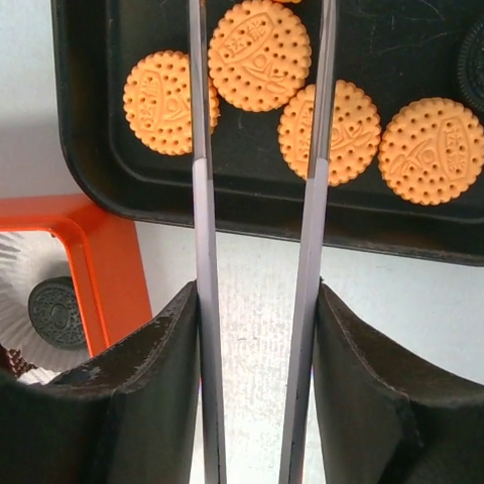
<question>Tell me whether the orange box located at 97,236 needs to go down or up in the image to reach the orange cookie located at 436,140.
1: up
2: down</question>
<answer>1</answer>
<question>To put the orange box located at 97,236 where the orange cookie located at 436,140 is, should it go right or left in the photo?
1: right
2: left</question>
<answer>1</answer>
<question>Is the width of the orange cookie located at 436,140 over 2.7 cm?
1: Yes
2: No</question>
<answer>1</answer>
